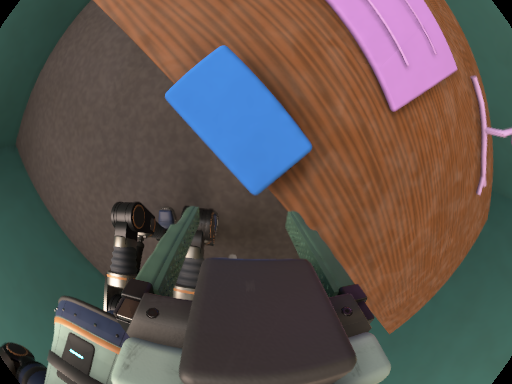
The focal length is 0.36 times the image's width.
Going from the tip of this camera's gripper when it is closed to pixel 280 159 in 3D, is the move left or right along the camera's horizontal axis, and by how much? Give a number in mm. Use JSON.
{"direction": "right", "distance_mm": 34}

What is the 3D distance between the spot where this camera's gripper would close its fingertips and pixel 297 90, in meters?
0.146

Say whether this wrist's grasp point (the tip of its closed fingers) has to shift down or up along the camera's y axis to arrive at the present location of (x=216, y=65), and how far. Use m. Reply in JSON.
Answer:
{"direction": "up", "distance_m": 0.135}

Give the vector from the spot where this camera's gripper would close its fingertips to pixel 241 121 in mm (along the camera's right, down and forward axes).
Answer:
(-1, -84, -16)

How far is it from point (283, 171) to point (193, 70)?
0.126 m

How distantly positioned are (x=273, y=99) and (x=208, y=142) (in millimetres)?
69

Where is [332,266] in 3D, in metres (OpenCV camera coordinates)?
(0.043, 0.042, 0.091)

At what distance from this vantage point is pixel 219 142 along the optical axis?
0.155m

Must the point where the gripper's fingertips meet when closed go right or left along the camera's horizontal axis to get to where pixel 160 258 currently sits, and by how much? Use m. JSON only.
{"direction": "left", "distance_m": 0.040}

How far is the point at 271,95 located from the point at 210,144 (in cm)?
7.0

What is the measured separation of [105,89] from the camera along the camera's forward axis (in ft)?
2.321

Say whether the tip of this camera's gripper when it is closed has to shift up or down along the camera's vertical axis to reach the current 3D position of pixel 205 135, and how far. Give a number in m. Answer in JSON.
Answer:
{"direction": "up", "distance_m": 0.073}

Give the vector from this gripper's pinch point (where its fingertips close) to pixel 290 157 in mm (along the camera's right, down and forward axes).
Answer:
(43, -55, -2)

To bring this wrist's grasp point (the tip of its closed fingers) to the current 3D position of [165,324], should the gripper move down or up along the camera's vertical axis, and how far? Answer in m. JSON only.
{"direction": "down", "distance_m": 0.018}

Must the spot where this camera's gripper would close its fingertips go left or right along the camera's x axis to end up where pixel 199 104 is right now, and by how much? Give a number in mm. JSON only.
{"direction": "left", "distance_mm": 38}

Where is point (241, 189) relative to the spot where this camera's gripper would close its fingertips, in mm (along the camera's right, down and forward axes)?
(-66, -37, 812)

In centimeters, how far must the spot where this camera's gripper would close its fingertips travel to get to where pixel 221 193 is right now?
82.9

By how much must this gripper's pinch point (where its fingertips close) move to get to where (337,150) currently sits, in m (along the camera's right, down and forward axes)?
(0.109, -0.073, 0.034)

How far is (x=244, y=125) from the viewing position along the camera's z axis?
152mm

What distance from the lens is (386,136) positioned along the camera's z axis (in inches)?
7.83
